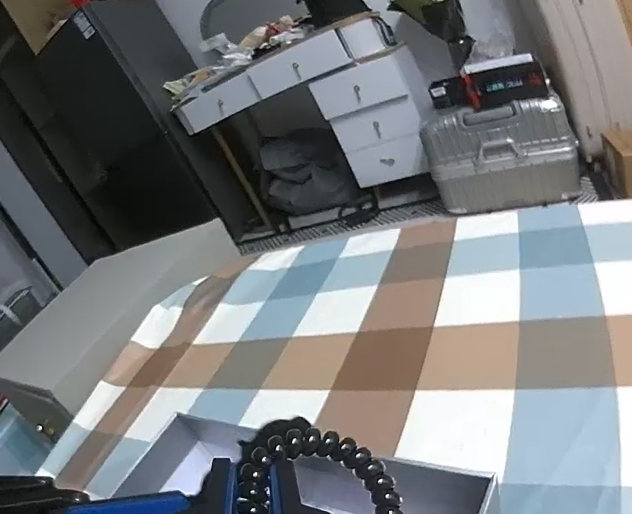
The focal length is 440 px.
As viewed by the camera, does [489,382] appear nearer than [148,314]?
Yes

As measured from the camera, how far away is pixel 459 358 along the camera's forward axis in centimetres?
27.3

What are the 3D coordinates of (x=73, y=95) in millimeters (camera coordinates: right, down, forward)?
(-1165, -895, 1895)

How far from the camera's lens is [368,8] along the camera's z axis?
4.789 feet

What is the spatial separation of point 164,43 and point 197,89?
48.9 centimetres

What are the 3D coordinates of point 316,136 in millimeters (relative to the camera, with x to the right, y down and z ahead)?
(15, -551, 1956)

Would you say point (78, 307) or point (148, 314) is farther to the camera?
point (78, 307)

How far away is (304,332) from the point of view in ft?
1.23

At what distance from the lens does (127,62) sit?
173.3cm

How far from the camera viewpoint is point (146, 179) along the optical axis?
2.08 m

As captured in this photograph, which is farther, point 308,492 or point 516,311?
point 516,311

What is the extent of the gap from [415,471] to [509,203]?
1.29 meters

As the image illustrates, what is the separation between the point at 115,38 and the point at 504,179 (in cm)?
169.0

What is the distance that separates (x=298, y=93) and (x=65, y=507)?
207.8cm

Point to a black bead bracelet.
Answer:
(355, 463)

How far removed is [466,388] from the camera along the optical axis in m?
0.25

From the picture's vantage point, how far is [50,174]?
7.742 feet

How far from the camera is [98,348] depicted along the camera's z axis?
458mm
